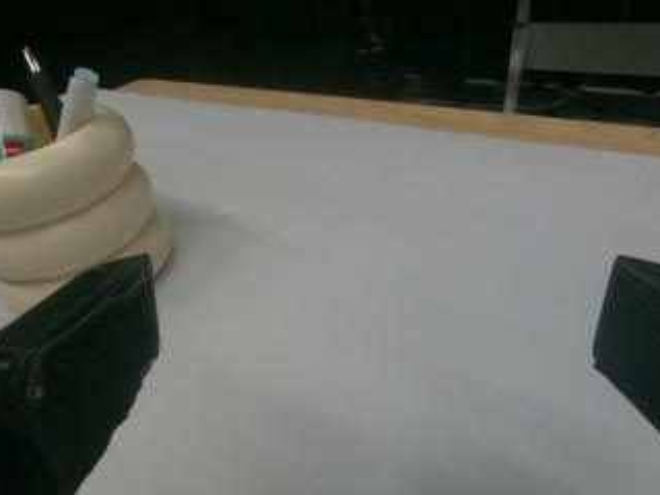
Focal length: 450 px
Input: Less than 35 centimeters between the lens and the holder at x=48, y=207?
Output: Yes.
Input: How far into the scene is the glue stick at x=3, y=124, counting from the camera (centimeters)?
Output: It's about 23.3 centimeters away.
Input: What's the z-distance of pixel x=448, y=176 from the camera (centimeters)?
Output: Its depth is about 33.5 centimeters.
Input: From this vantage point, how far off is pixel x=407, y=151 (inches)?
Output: It's about 14.6 inches away.
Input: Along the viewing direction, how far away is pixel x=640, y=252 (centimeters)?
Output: It's about 24.8 centimeters away.
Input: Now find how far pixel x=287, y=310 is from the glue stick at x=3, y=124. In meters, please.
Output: They're about 0.179 meters apart.
